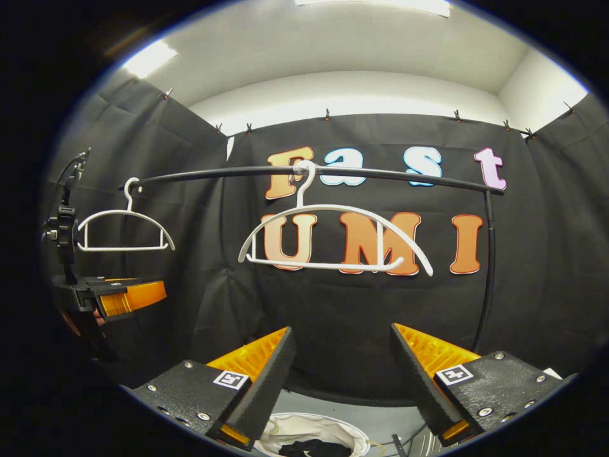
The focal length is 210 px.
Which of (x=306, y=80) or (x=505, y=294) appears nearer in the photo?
(x=505, y=294)

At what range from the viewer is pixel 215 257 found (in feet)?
3.78

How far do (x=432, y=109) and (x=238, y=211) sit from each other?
1.48m

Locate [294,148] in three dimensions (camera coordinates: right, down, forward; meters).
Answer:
(-0.078, -0.544, 1.133)

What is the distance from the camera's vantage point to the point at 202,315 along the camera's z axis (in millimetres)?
993

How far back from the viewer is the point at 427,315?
0.75m

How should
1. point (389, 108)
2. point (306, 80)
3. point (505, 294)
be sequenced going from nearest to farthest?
point (505, 294), point (389, 108), point (306, 80)

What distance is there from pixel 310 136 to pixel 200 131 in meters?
0.75

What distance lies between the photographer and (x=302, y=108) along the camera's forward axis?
125.6cm

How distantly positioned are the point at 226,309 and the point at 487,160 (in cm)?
180.4

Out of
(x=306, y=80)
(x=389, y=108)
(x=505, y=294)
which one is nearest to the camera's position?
(x=505, y=294)

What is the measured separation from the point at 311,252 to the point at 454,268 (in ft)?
2.36

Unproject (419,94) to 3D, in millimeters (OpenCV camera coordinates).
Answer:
(759, -1116, 980)

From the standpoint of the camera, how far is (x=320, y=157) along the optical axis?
3.482 feet

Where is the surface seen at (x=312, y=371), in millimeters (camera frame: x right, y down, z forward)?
(2, 938, 904)

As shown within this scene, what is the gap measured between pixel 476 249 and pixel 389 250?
0.45 m

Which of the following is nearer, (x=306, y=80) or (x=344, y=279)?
(x=344, y=279)

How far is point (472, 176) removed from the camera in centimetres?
72.9

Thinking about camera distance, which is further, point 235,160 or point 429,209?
point 235,160

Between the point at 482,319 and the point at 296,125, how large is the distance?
1.40 m

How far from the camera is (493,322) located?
58.9 centimetres

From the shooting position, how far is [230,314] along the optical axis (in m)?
1.12

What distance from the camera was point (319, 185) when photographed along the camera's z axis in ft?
3.44
